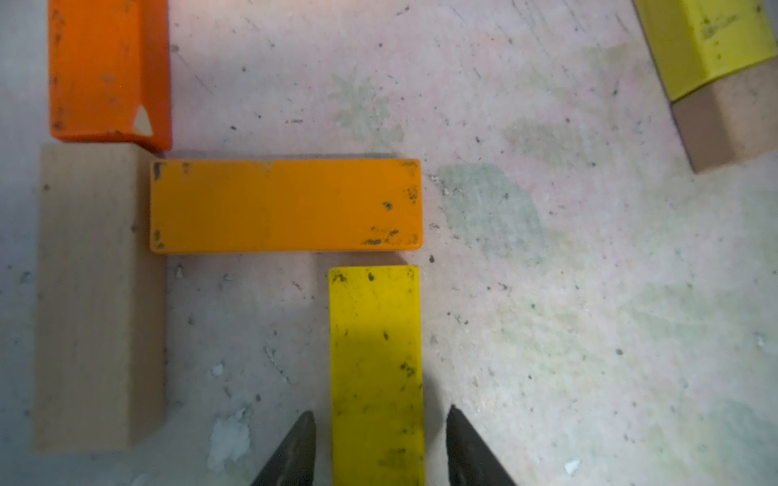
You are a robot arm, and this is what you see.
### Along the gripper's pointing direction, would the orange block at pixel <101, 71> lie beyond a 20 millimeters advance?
yes

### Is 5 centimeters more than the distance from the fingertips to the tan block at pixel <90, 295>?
no

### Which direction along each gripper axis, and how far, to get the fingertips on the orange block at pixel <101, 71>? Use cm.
left 8.6 centimeters, up 9.9 centimeters, forward 3.7 centimeters

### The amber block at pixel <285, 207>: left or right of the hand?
left

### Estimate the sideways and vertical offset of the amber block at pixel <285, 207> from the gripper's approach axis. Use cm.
left 3.0 centimeters, up 6.3 centimeters

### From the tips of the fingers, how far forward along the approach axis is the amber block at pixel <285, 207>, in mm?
22 millimeters

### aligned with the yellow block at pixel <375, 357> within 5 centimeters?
yes

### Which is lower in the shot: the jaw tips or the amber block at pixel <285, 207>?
the jaw tips

